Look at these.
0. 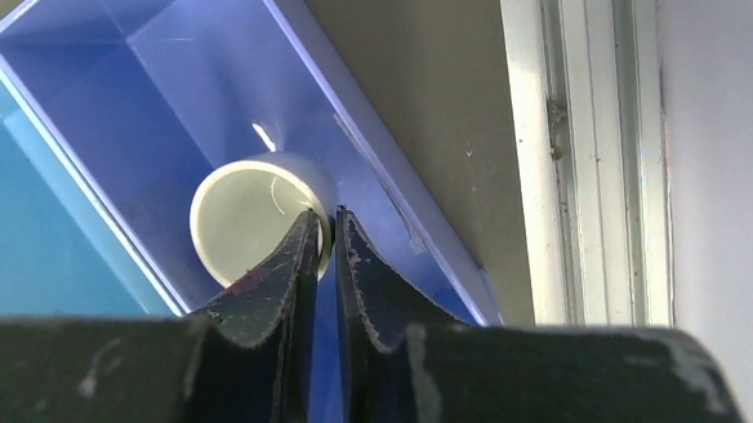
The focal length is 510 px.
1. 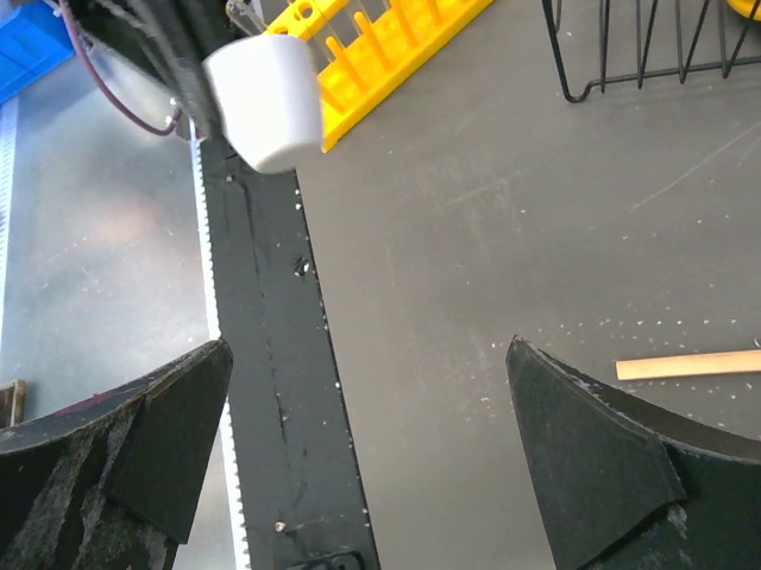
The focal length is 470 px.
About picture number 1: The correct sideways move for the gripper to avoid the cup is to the right.
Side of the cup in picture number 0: left.
